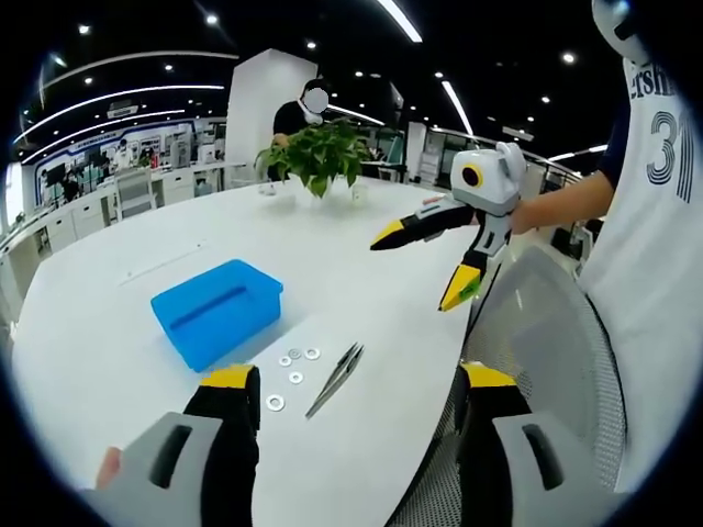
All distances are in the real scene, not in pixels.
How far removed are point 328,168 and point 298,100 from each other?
3.525 feet

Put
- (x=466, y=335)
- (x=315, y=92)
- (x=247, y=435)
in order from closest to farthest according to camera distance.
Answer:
(x=247, y=435) < (x=466, y=335) < (x=315, y=92)

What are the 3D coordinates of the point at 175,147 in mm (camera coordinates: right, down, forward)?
(-2444, -1591, 2110)

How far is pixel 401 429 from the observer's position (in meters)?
0.188

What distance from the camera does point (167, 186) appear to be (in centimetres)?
175.4

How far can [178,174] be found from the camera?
182.7 cm

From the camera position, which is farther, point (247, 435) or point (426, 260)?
point (426, 260)

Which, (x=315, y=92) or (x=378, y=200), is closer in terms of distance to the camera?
(x=378, y=200)

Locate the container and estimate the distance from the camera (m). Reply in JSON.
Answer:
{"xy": [216, 310], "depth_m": 0.303}

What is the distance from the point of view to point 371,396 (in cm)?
22.4

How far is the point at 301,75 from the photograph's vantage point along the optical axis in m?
2.648

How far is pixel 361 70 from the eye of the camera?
3.057 m

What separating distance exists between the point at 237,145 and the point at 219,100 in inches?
85.82

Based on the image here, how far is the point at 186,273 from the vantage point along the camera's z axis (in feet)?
1.216

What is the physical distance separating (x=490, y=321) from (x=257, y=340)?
1.190ft

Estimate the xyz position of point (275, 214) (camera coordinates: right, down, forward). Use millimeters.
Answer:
(-271, -170, 732)

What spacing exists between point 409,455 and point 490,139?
6641mm

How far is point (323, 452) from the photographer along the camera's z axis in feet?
0.524
